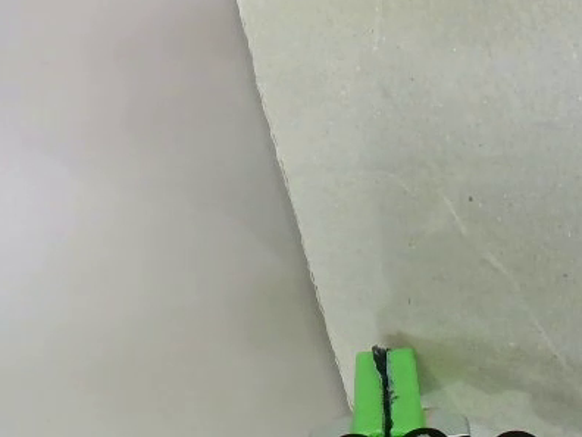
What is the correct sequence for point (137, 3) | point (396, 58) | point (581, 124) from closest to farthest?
point (581, 124)
point (396, 58)
point (137, 3)

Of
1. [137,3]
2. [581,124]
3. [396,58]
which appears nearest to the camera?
[581,124]

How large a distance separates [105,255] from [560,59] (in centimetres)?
18.5

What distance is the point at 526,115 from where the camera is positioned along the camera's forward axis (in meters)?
0.11

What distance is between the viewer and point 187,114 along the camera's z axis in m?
0.19

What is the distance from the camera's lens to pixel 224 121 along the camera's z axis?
0.19 metres

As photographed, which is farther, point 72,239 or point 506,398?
point 72,239

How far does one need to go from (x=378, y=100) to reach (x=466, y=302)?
5.8 cm

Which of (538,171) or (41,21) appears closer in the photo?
(538,171)

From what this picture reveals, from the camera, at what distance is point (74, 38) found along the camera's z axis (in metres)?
0.19

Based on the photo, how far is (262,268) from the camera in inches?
7.94

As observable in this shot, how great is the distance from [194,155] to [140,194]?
1.13 inches

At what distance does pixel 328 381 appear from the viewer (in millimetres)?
212

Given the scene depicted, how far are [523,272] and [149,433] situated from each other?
20.0cm

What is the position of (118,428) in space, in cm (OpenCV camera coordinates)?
(-8.9, 10.5, 24.6)

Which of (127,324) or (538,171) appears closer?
(538,171)

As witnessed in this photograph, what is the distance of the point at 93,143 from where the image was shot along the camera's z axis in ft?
0.66

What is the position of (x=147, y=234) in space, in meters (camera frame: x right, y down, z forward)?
(-0.057, 0.006, 0.208)

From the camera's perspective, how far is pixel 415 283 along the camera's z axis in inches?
5.74

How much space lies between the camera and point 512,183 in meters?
0.11

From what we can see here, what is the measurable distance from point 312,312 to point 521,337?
9.3cm

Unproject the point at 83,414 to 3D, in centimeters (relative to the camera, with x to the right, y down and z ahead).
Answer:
(-10.9, 9.9, 24.9)

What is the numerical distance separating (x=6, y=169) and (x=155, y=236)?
0.08m
